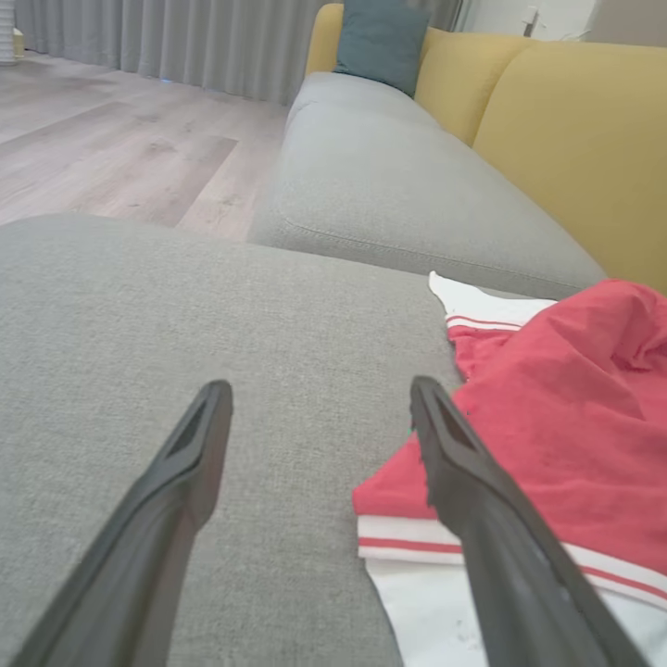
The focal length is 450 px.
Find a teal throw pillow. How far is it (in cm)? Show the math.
Pixel: (382, 35)
Edges: (340, 35), (421, 51)
Size in the image = √((421 − 340)² + (51 − 35)²) = 83 px
True size ≈ 43.7 cm
Distance = focal length × true size ÷ size in the image = 450 × 43.7 ÷ 83 = 236.9 cm
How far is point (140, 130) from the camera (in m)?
2.017
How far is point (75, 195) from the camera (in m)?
1.326
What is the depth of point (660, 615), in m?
0.184
